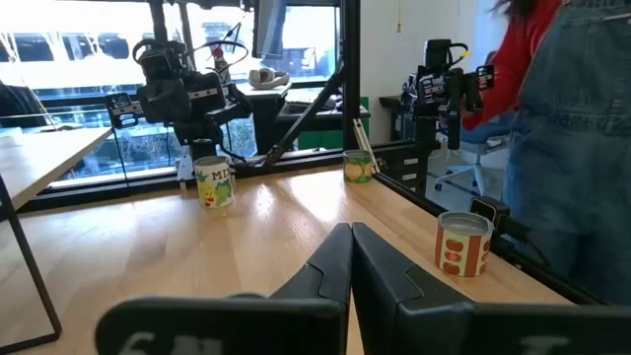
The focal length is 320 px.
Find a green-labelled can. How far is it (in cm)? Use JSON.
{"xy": [358, 162], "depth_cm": 68.3}
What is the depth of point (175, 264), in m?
0.42
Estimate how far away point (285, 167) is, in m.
0.79
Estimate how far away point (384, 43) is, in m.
2.45
